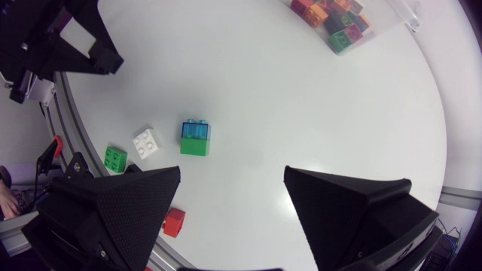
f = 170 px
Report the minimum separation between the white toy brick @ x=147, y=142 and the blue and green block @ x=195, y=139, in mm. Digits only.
33
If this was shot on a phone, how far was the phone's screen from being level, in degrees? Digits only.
3
